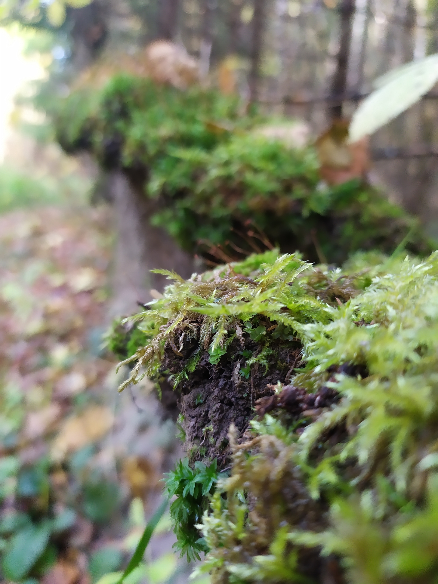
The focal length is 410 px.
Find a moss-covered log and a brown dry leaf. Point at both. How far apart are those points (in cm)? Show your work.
Moss-covered log: pixel (228, 174), depth ~ 21.5 cm
Brown dry leaf: pixel (146, 66), depth ~ 31.7 cm
Gap across the image ~ 12.8 cm
Depth gap = 31.7 - 21.5 = 10.2 cm
Total distance = sqrt(gap across the image**2 + depth gap**2) = sqrt(12.8**2 + 10.2**2) = 16.4 cm
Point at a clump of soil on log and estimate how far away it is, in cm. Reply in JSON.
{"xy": [225, 394], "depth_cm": 10.5}
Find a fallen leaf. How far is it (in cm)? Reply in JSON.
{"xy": [341, 155], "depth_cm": 22.9}
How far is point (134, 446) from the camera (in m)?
0.262
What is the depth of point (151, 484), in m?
0.244
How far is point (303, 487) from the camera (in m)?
0.081
